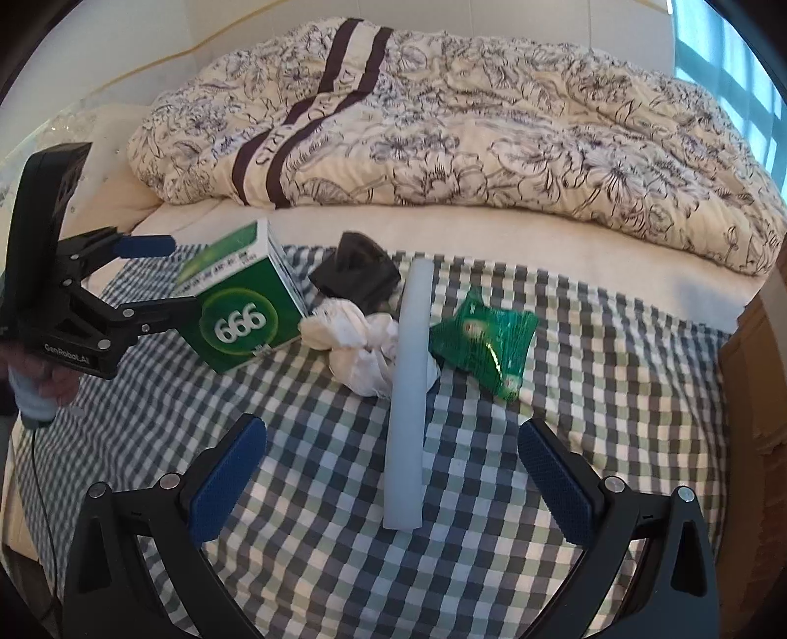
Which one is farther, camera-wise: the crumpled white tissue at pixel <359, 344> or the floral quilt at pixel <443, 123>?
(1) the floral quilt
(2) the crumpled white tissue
1

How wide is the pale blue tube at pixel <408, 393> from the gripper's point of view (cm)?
1.9 cm

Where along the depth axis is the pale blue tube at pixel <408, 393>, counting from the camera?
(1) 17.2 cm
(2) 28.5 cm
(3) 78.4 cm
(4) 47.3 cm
1

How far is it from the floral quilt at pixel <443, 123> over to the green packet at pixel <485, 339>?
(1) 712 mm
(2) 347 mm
2

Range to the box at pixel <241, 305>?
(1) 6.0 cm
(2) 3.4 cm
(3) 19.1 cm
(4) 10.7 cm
3

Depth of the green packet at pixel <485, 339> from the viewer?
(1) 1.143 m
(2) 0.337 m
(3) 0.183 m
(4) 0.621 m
3

